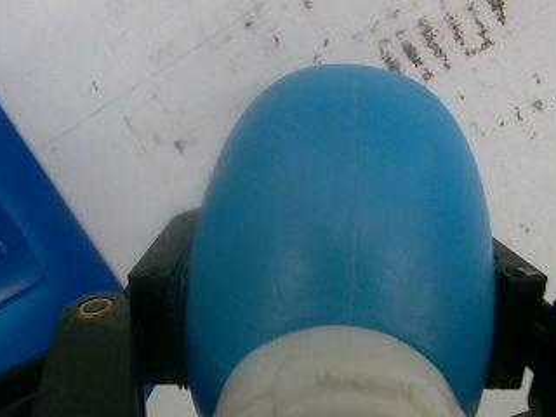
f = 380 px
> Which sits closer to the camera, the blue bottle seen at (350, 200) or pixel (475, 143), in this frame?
The blue bottle seen at (350, 200).
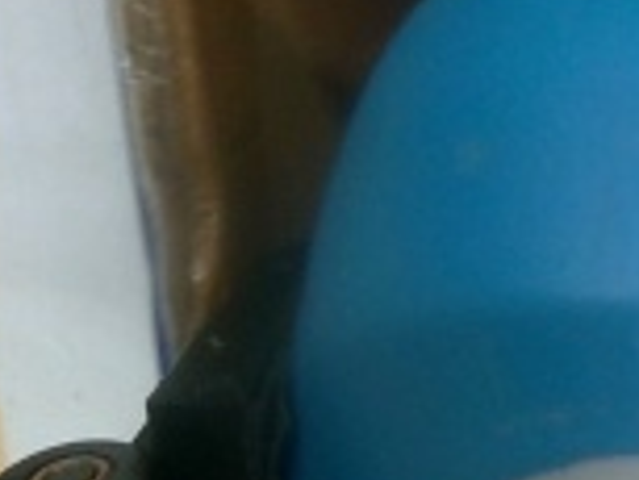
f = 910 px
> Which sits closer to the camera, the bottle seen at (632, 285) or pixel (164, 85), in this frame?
The bottle seen at (632, 285).
